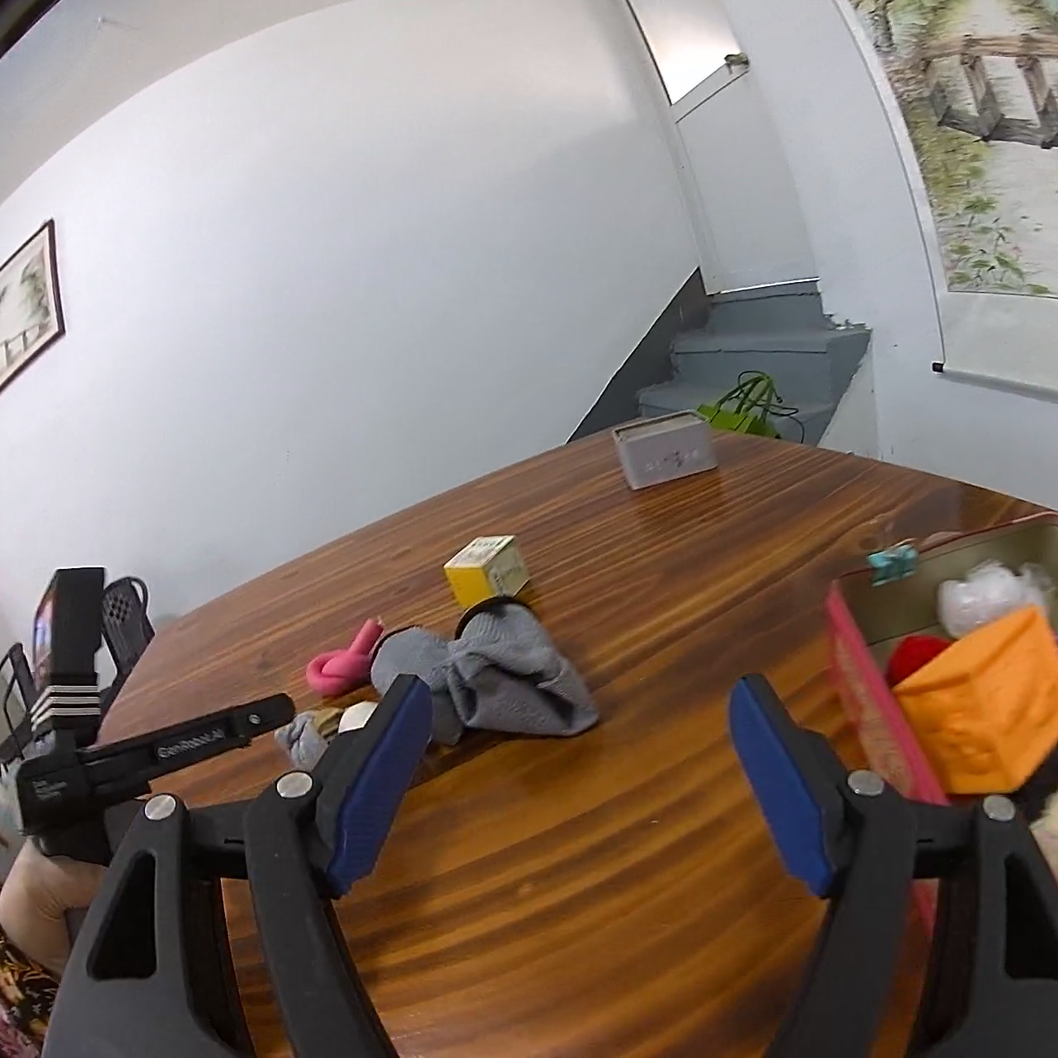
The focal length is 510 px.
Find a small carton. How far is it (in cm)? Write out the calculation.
Location: (486, 568)
Endpoints: (450, 583), (520, 556)
Size in pixels = sqrt((520 - 450)**2 + (583 - 556)**2) = 75 px
Actual size ~ 6.4 cm
Depth = focal length * actual size / size in pixels = 510 * 6.4 / 75 = 43.5 cm
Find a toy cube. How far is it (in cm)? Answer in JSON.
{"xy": [989, 706], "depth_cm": 12.5}
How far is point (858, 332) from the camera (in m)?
1.249
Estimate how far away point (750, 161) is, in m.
1.374
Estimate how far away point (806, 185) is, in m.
1.167
